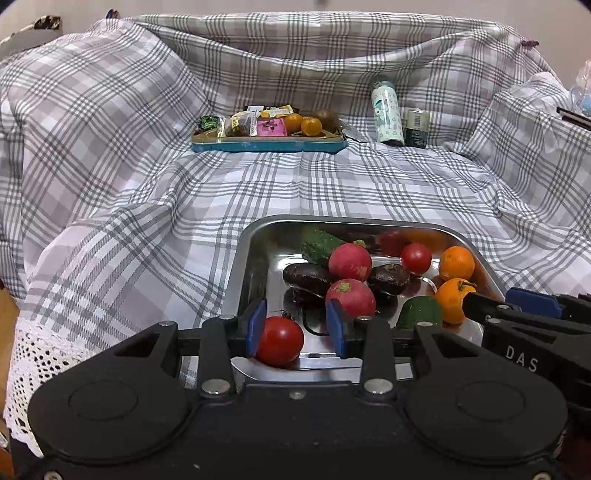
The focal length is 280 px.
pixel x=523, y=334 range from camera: 0.09 m
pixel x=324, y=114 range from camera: 0.52 m
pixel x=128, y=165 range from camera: 0.39 m
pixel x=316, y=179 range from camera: 0.39 m
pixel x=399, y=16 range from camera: 0.47 m
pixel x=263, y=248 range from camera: 0.27 m
